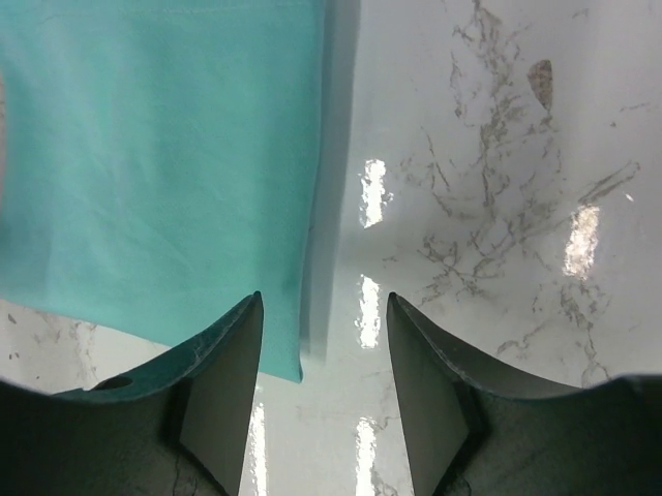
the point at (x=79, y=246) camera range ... 9.2 in
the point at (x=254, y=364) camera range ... 5.3 in
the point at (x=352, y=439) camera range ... 7.9 in
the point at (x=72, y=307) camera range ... 9.7 in
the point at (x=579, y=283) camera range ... 5.5 in
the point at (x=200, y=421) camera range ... 3.1 in
